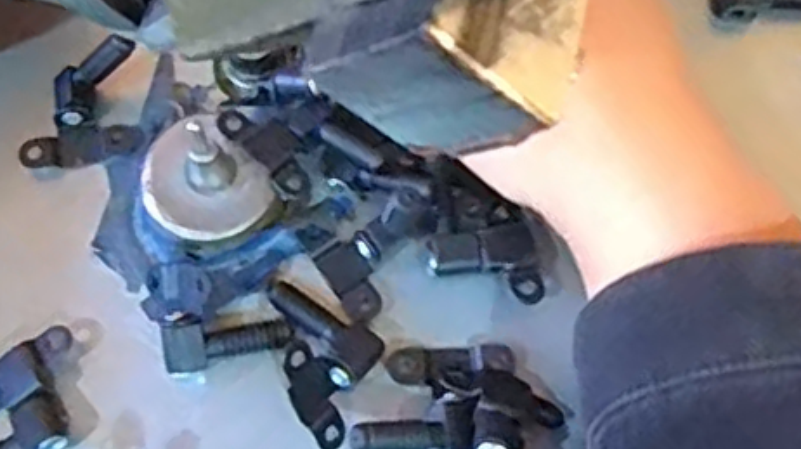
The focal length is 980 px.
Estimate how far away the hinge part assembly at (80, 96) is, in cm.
30.0
